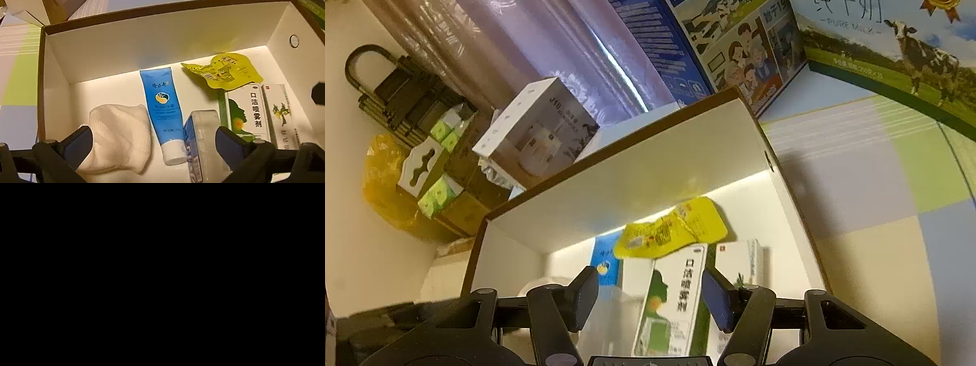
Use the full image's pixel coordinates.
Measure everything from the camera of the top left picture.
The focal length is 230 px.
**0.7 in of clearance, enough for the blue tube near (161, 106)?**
no

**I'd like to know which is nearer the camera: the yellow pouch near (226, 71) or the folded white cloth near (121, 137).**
the folded white cloth

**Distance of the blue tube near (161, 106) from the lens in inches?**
12.0 in

